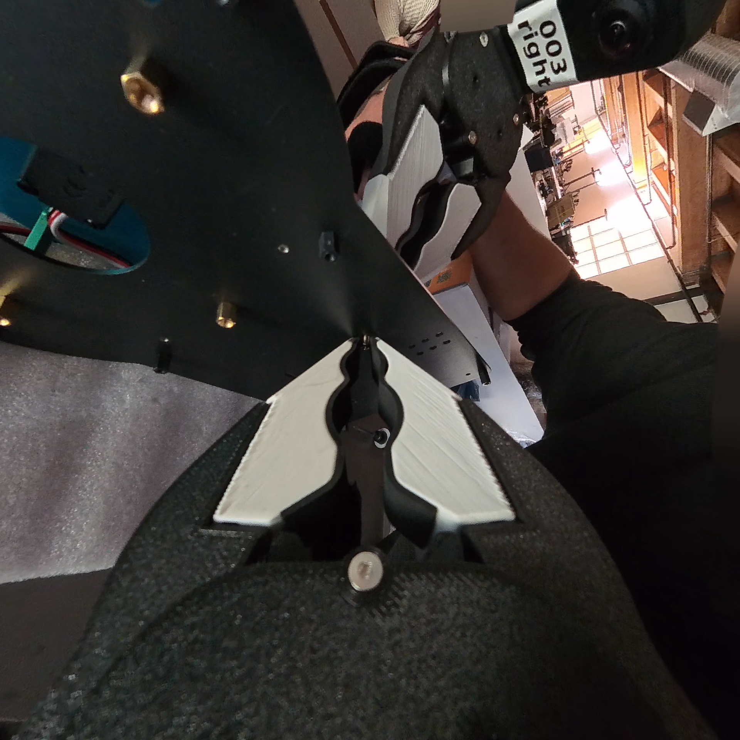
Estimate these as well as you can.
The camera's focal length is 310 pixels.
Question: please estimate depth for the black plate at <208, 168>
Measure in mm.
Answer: 78mm

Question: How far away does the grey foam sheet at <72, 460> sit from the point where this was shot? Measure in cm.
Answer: 13.2cm

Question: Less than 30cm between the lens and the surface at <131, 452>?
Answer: Yes

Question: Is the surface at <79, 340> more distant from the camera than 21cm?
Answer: No

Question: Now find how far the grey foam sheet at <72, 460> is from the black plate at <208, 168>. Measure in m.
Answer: 0.136m

